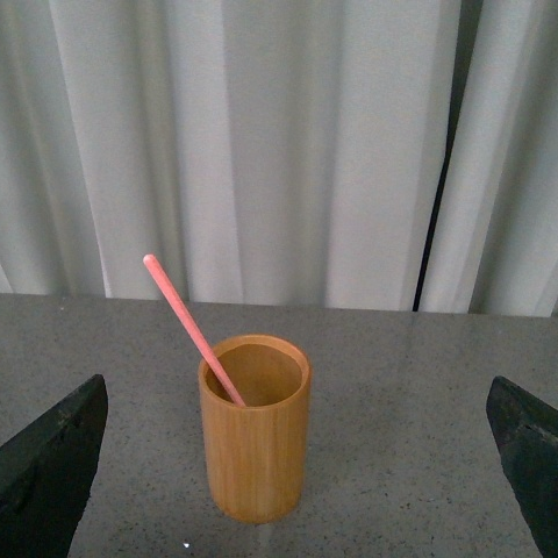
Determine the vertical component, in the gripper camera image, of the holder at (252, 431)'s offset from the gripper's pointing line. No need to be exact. down: 0.17 m
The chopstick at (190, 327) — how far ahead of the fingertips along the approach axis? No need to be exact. 0.19 m
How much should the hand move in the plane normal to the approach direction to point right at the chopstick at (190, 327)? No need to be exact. left: 0.05 m, down: 0.12 m
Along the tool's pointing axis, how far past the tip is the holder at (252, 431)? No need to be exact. 0.14 m
